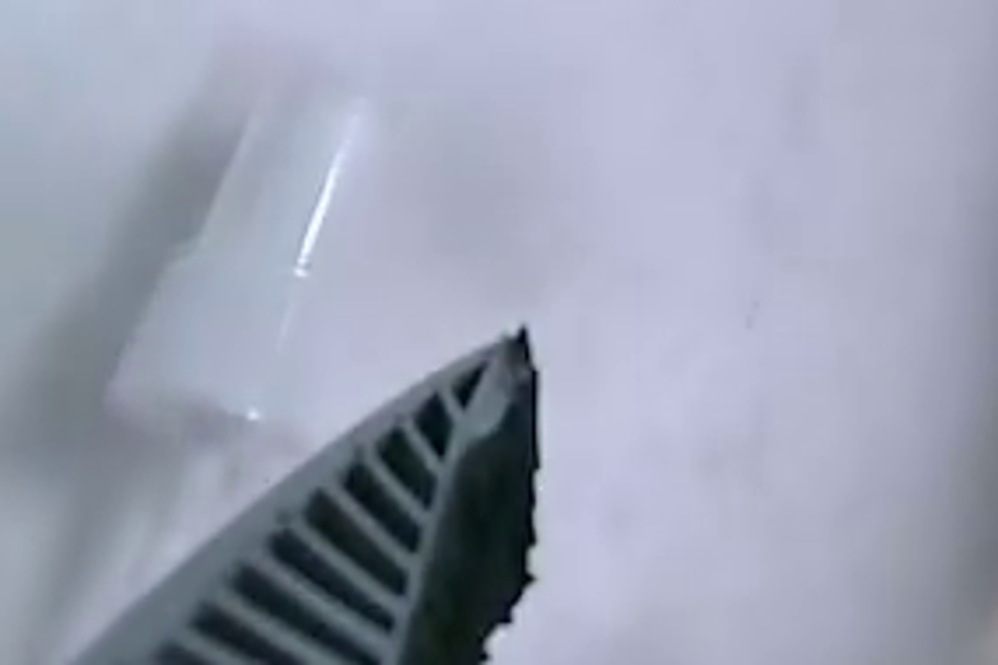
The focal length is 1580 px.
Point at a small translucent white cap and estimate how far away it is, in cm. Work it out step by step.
Pixel: (208, 358)
Edge pixels: (194, 432), (292, 92)
Size in pixels = √((292 − 194)² + (432 − 92)²) = 354 px
Real size ≈ 4.4 cm
Depth = focal length × real size / size in pixels = 1580 × 4.4 / 354 = 19.6 cm
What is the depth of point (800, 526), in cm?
19.5
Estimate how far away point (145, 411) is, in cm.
18.0
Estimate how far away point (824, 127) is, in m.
0.218
